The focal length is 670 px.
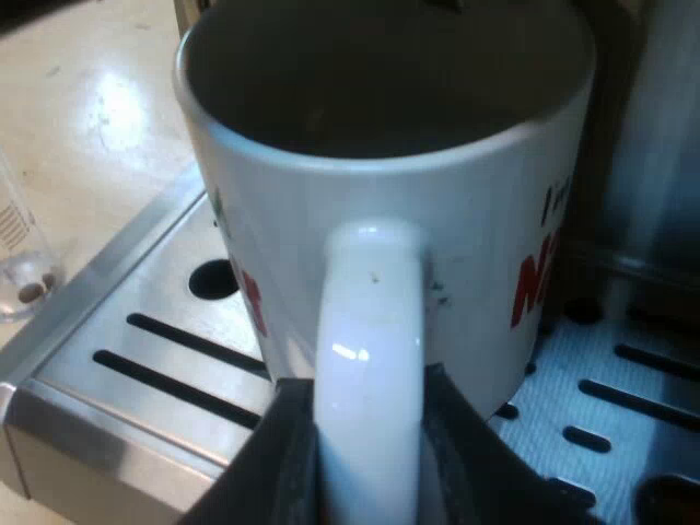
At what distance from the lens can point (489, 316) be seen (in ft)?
0.478

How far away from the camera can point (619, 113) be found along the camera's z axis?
17.4 cm

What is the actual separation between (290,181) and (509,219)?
0.042 metres

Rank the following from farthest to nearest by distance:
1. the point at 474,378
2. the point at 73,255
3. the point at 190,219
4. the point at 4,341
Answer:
the point at 73,255
the point at 4,341
the point at 190,219
the point at 474,378

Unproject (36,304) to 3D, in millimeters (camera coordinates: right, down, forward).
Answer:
(-136, 13, 285)

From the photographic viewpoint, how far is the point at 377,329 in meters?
0.098

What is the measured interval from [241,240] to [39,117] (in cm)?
30.0

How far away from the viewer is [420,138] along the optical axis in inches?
7.16

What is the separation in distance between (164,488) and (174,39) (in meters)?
0.336

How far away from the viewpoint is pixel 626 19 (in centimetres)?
15.5

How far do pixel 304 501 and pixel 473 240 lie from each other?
0.062 m

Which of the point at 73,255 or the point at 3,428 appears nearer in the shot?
the point at 3,428

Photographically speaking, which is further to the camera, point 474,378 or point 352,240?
point 474,378

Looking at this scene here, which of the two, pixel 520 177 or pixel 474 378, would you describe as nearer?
pixel 520 177

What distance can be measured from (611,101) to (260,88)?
8.9 centimetres

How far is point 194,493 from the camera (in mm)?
171

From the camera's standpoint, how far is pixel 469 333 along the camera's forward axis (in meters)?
0.145

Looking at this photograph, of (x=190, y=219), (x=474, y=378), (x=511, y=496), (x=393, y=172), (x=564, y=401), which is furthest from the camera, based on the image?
(x=190, y=219)

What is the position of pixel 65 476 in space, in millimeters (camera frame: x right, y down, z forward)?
(-84, 58, 193)

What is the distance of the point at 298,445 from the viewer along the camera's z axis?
86 mm

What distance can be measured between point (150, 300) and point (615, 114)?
0.478 ft

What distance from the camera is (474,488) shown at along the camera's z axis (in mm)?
75

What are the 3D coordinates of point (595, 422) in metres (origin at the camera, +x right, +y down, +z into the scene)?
(0.062, 0.039, 0.176)
